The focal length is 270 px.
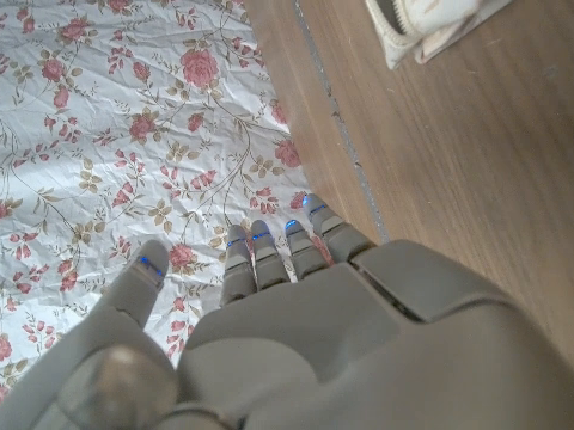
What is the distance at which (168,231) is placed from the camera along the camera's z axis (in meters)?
0.519

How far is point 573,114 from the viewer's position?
0.363 ft

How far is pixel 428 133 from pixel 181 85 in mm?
558

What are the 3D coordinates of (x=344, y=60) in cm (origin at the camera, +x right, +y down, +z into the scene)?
(5.3, -13.2, 25.8)

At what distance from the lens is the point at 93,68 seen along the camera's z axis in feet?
1.852

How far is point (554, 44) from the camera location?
0.109 m

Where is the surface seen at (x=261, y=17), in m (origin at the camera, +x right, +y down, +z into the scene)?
(-0.049, -0.330, 0.491)

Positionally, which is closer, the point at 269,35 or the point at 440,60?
the point at 440,60

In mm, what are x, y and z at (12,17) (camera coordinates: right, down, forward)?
(-641, -424, 583)

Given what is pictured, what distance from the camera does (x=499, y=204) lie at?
0.153 m

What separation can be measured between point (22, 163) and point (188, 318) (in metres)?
0.474

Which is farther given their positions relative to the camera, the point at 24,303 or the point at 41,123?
the point at 41,123

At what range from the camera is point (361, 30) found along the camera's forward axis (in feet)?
0.714

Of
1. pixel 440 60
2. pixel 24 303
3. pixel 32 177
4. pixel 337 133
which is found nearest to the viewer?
pixel 440 60

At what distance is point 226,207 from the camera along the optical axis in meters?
0.531

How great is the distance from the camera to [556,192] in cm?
12.5

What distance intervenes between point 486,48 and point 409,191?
0.360ft

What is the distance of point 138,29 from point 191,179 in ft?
1.164

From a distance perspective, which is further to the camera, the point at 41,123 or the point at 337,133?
the point at 41,123

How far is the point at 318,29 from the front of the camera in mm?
288

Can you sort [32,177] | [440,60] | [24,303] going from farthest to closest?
[32,177] > [24,303] > [440,60]

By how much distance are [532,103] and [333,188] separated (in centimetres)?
29.3

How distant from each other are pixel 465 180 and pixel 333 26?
179mm
